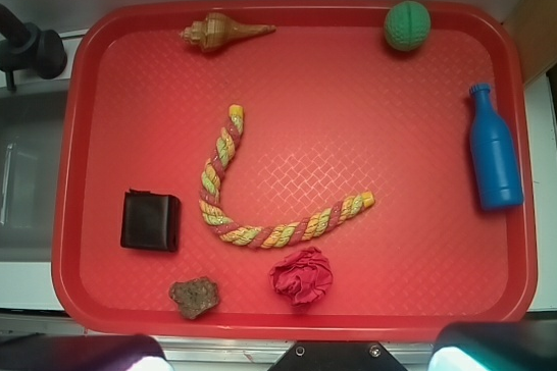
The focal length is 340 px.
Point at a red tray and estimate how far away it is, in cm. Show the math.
Location: (351, 116)
Edge pixels: (61, 166), (530, 172)
Span in pixels = √((530 - 61)² + (172 - 166)²) = 469 px
Real span ≈ 40.7 cm
Distance from the camera = focal length · real span / span in pixels = 340 · 40.7 / 469 = 29.5 cm
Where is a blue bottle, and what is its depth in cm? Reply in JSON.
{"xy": [492, 143], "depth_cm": 26.9}
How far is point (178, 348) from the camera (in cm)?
29.0
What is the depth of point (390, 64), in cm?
30.3
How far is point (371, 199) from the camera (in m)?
0.285
